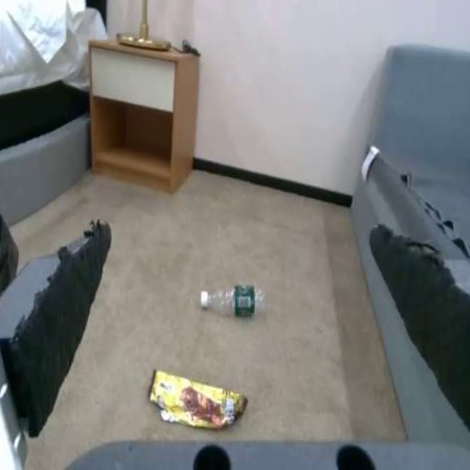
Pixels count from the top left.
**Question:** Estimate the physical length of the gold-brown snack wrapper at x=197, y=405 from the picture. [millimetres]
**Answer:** 188 millimetres

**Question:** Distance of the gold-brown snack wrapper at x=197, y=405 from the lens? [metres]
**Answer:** 0.651 metres

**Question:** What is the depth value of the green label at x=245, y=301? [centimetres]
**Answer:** 86.6 centimetres

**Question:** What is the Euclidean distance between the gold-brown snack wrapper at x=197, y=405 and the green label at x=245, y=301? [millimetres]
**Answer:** 276 millimetres

